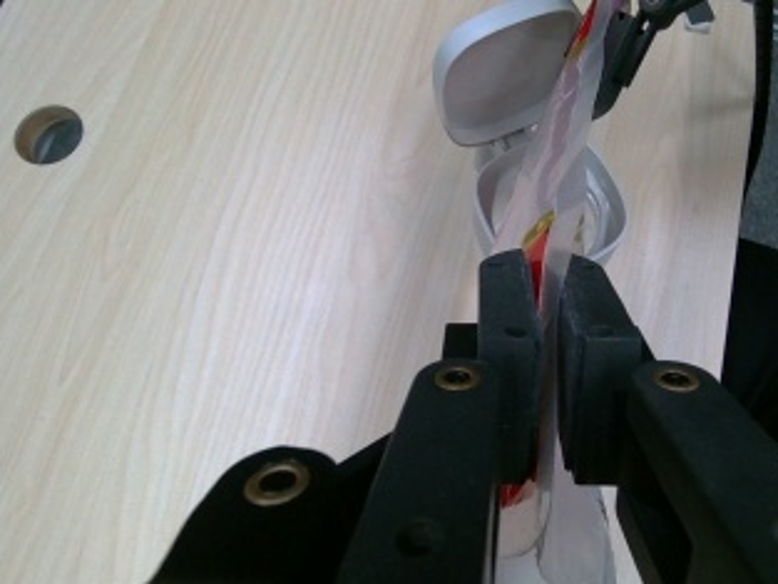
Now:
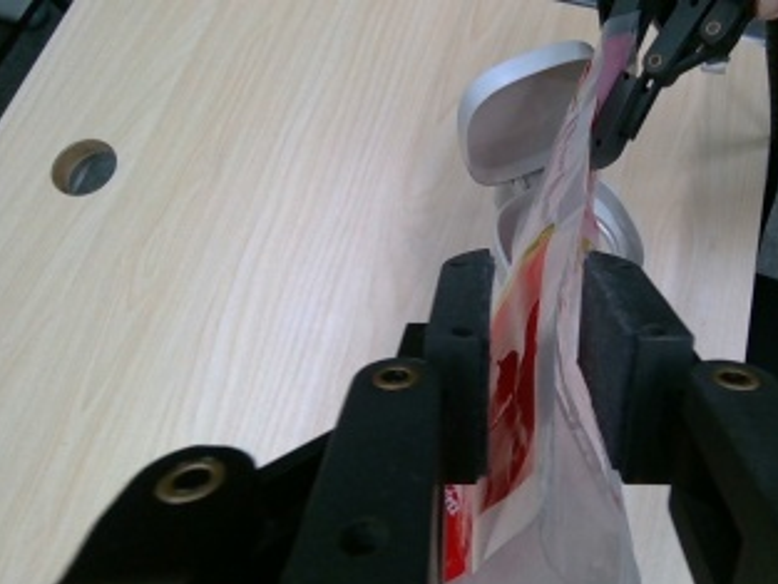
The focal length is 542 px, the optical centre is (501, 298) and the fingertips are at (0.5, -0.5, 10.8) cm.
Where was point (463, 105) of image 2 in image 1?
[438, 61]
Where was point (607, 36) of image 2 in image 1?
out of view
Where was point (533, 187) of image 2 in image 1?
[514, 149]
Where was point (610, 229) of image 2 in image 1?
[593, 193]
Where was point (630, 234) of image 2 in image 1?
[613, 198]
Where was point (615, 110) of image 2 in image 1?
[610, 54]
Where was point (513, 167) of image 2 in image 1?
[492, 127]
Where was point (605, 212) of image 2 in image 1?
[588, 175]
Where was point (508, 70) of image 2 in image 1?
[484, 23]
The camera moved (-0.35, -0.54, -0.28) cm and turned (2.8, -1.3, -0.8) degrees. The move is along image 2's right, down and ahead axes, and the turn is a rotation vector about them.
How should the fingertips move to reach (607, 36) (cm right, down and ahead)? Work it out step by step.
In image 1: out of view, so can't triangulate
Depth by eye ≈ 21.6 cm
Right of the camera ≈ 4.2 cm
Down from the camera ≈ -10.6 cm
From the fingertips = (right, down, depth) − fingertips = (4.2, -10.6, 21.6) − (0.5, -0.5, 10.8) = (3.7, -10.1, 10.8) cm
If I closed now, would that point be between the fingertips? no
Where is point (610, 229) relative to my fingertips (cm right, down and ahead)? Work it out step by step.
In image 1: (593, 193)
Lens distortion: small
Without the rotation = (593, 193) rotated by (-2.8, 1.3, 0.8) degrees = (606, 221)
Parallax in y = 221 − 229 = -8 px, too small to triangulate
Depth by eye ≈ 30.7 cm
Right of the camera = (x − centre x) × depth ÷ focal length = (610 − 501) × 30.7 ÷ 542 = 6.2 cm
Down from the camera = (y − centre y) × depth ÷ focal length = (229 − 298) × 30.7 ÷ 542 = -3.9 cm
From the fingertips = (right, down, depth) − fingertips = (6.2, -3.9, 30.7) − (0.5, -0.5, 10.8) = (5.7, -3.4, 19.9) cm
If I closed now, would that point be between the fingertips? no
